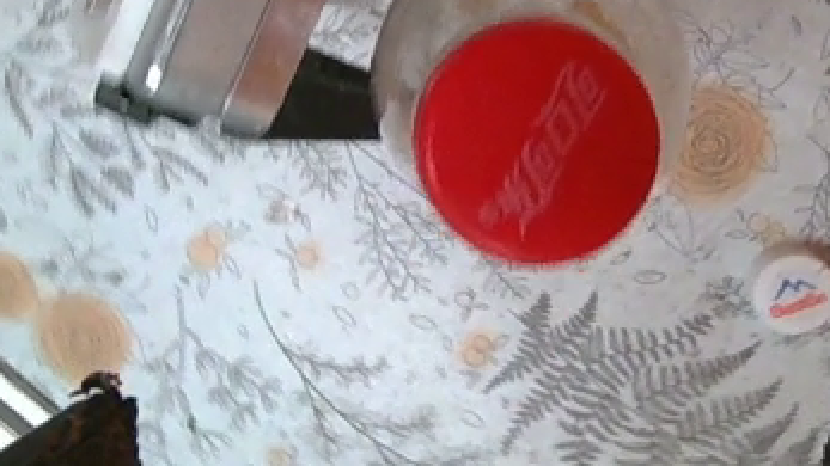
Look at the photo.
Does the small round cap @ <792, 297> lie within pixel columns 0 to width / 2?
Answer: no
Is it untrue that the small round cap @ <792, 297> is not left of the round plastic screw cap @ <534, 142>?
Answer: no
Cropping away the upper part of the picture bit by bit, which of the small round cap @ <792, 297> or the round plastic screw cap @ <534, 142> is the last to remain?
Answer: the small round cap
